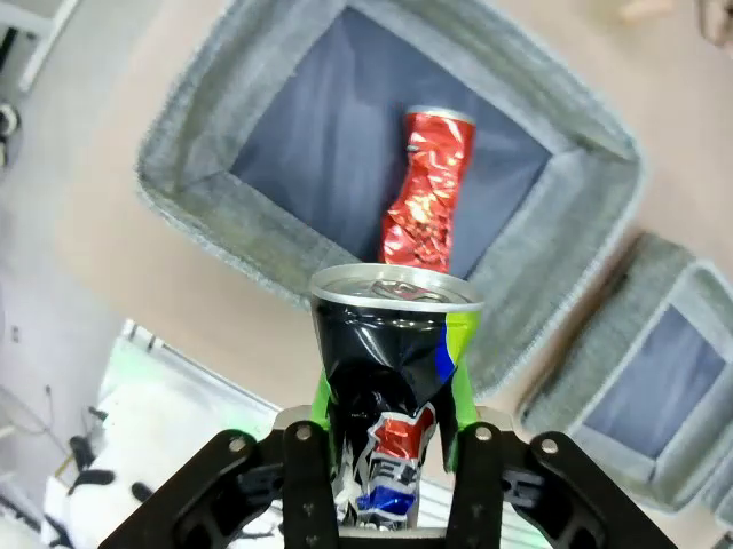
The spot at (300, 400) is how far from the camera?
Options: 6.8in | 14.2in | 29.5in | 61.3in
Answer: 14.2in
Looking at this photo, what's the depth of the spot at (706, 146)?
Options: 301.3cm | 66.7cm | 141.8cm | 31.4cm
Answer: 31.4cm
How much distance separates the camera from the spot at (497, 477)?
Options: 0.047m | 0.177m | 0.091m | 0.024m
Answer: 0.091m
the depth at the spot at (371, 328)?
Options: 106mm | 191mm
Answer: 106mm
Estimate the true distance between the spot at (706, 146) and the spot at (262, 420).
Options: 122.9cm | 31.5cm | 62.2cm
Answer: 62.2cm
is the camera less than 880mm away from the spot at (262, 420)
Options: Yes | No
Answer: Yes
